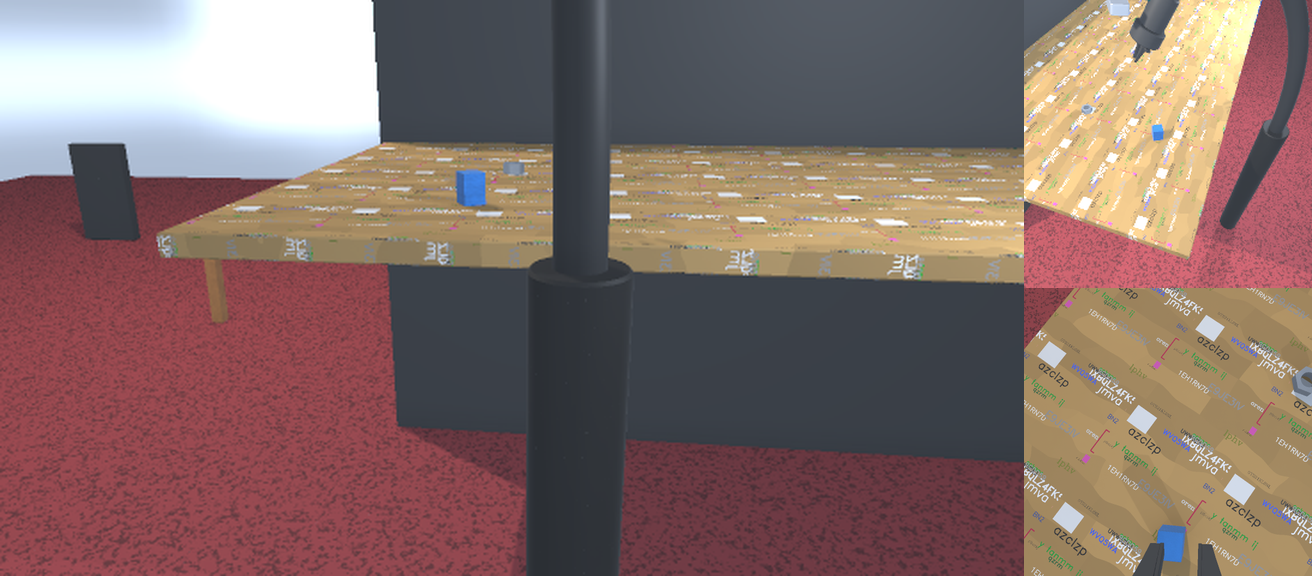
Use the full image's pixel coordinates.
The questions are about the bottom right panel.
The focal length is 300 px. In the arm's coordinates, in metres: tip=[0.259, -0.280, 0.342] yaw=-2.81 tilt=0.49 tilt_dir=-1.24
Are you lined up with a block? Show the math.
Block: pixel (1172, 541)
Spot straight below the gripper: (1196, 495)
Offset right in the image ≈ -0.026 m
Offset up in the image ≈ -0.049 m
Image right, in the arm's axes = (cos(yaw), sin(yaw)) = (cos(-2.81), sin(-2.81)) = (-0.946, -0.326)
Image up, in the arm's axes = (-sin(yaw), cos(yaw)) = (0.326, -0.946)
Move = offset right * image right + offset up * image up = -0.026 * (-0.946, -0.326) + (-0.049) * (0.326, -0.946) = (0.009, 0.055) m
Target = tip + move = (0.259, -0.280) + (0.009, 0.055) = (0.268, -0.225) m
Length of the move = sqrt(0.009^2 + 0.055^2) = 0.056 m
Lined up (within 0.02 m)? 0.056 >= 0.02, so no
